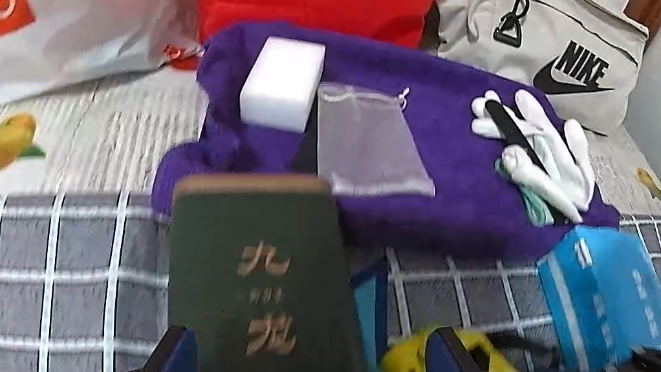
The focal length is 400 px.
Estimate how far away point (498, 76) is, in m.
0.37
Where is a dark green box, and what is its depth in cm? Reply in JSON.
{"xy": [268, 311], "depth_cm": 15.3}
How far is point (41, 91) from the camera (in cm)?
26.9
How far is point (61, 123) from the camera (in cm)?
26.9
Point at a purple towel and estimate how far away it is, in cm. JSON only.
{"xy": [446, 169], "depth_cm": 30.5}
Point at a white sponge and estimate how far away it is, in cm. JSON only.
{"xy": [282, 81], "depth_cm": 27.9}
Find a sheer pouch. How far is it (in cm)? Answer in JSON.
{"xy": [368, 147], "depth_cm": 28.6}
